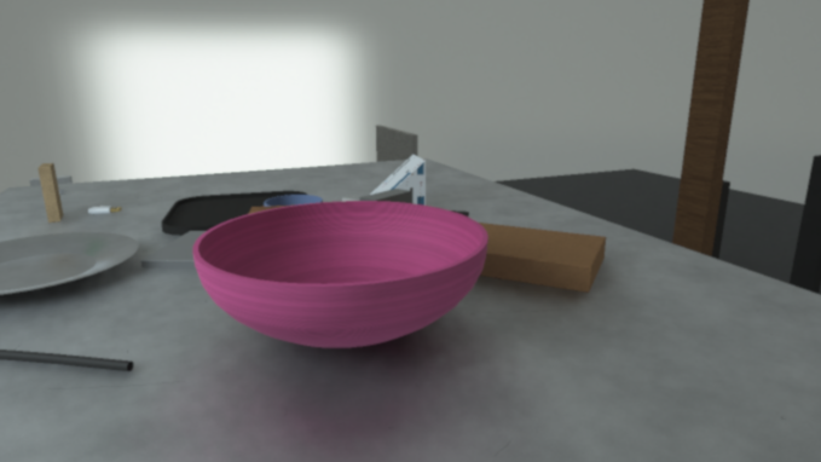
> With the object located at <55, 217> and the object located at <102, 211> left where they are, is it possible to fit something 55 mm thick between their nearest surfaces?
No
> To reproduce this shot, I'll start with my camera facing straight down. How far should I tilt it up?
74°
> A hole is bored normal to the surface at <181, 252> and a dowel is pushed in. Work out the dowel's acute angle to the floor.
90°
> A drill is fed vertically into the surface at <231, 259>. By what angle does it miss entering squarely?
62°
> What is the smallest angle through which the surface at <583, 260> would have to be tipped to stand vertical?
88°
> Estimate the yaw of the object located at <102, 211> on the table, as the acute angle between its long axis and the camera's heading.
80°
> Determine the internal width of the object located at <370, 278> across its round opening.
209 mm
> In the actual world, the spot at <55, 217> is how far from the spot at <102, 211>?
58 mm
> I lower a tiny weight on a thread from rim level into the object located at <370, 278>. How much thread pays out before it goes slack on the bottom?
65 mm
